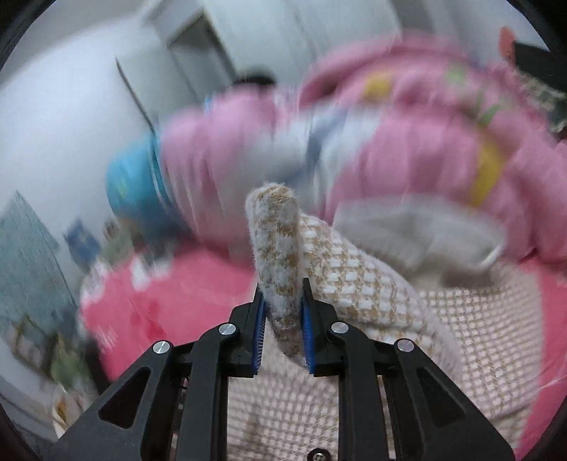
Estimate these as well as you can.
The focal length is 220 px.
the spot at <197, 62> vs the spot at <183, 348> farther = spot at <197, 62>
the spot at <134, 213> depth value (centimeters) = 54.2
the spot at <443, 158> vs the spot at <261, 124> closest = spot at <443, 158>
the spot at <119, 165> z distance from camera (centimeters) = 54.2
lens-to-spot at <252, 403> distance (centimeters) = 20.5
